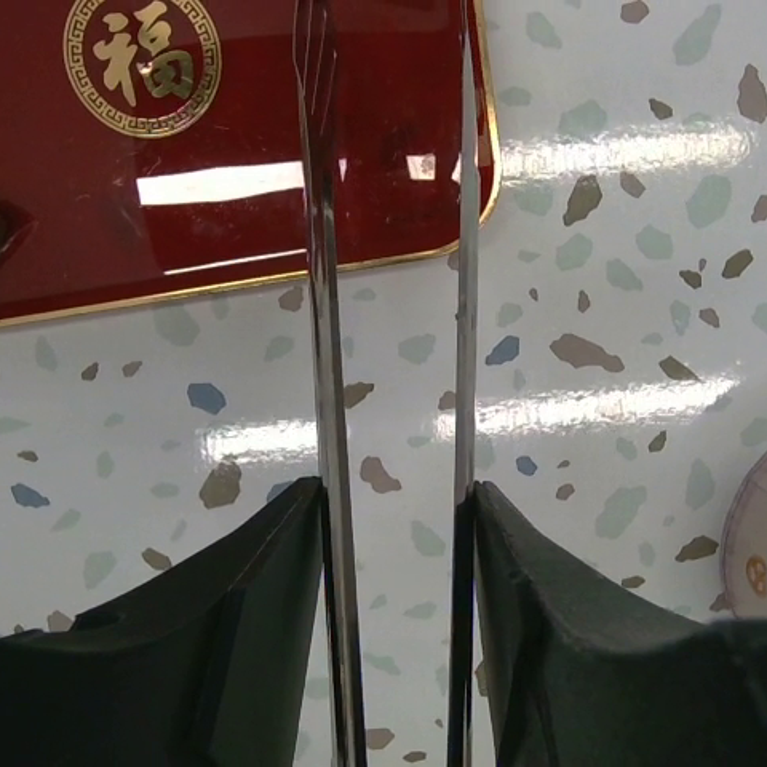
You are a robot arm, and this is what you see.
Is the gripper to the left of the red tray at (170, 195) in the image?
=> No.
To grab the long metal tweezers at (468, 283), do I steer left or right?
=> Right.
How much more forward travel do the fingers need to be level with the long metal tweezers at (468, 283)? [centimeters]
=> The long metal tweezers at (468, 283): 11.1 centimeters.
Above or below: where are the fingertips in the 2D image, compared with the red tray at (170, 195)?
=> In the 2D image, the fingertips are below the red tray at (170, 195).
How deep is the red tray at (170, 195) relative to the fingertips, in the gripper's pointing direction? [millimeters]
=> I'd say 127 millimeters.
